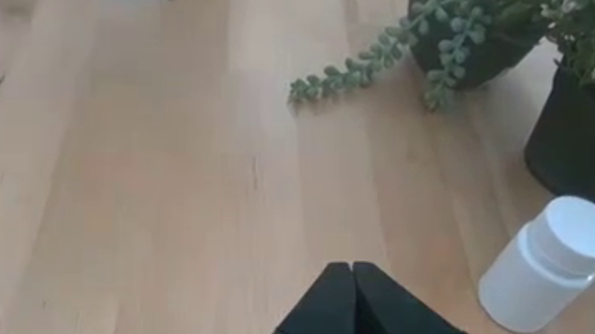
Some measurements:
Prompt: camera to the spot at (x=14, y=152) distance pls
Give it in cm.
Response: around 31cm

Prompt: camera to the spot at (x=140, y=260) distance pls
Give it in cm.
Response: around 28cm

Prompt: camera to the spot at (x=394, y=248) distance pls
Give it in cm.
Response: around 31cm

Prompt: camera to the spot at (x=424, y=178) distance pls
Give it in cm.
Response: around 35cm

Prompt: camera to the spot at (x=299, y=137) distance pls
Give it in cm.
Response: around 36cm

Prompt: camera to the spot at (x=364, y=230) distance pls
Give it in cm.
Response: around 31cm

